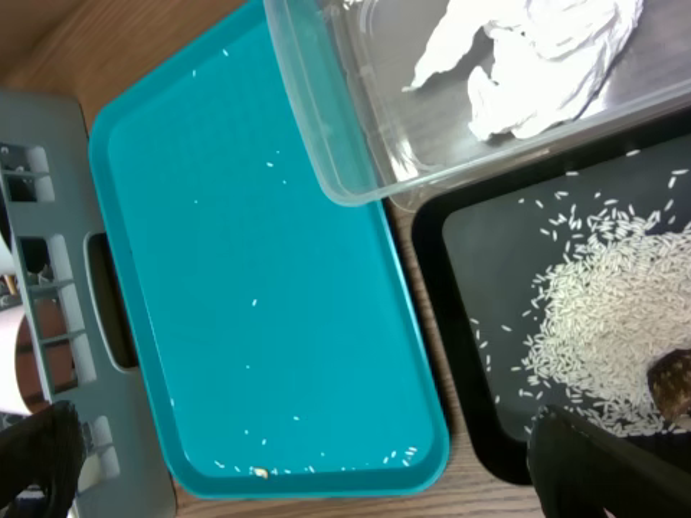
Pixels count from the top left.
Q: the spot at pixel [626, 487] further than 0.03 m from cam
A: yes
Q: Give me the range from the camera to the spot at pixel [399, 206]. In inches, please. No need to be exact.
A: about 14 in
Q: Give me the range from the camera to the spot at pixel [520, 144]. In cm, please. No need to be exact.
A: about 29 cm
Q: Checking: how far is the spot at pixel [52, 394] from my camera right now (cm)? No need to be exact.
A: about 41 cm
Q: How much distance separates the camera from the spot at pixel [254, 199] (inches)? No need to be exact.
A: about 16 in
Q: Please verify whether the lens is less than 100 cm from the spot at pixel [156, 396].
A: yes
